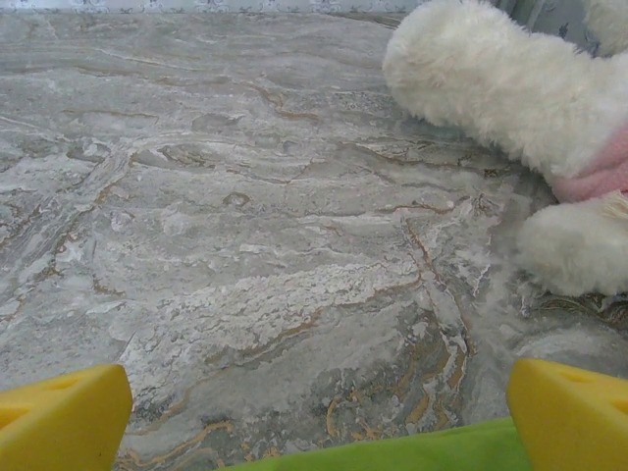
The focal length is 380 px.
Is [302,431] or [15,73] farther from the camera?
[15,73]

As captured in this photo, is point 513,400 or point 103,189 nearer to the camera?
point 513,400

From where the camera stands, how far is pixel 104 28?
13.64 inches

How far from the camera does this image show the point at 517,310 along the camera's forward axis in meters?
0.18

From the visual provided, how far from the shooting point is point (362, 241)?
0.20 metres

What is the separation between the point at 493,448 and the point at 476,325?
60mm

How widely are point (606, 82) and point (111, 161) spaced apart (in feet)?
0.90

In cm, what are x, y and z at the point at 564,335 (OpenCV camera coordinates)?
(11.4, 4.5, 17.4)

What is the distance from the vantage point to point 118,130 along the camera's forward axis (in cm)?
25.3

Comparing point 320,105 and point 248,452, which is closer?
point 248,452

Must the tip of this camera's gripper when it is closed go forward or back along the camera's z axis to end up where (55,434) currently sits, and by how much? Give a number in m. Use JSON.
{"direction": "back", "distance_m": 0.024}

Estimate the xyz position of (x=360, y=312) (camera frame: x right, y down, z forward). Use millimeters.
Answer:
(21, 35, 176)

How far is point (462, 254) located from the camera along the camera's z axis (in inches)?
7.90

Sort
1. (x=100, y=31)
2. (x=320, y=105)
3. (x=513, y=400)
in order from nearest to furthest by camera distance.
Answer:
(x=513, y=400)
(x=320, y=105)
(x=100, y=31)

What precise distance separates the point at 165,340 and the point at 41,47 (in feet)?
1.00

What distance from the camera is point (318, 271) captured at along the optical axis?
0.19 m

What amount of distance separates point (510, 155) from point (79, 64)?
329 millimetres

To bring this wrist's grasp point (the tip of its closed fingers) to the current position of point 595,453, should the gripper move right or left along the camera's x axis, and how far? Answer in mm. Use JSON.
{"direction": "right", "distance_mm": 48}

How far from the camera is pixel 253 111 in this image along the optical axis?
0.27m

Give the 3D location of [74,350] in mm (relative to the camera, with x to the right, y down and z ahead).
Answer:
(-101, 48, 158)

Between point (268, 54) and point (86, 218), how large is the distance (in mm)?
210

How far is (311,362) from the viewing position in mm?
160

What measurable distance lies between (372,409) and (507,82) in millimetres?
189

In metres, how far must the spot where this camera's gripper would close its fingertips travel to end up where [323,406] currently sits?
0.06

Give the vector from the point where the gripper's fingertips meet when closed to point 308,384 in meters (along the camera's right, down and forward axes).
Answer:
(-0.004, 0.025, 0.061)

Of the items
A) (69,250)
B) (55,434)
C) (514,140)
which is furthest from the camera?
(514,140)

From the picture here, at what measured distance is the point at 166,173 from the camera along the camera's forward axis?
229 mm
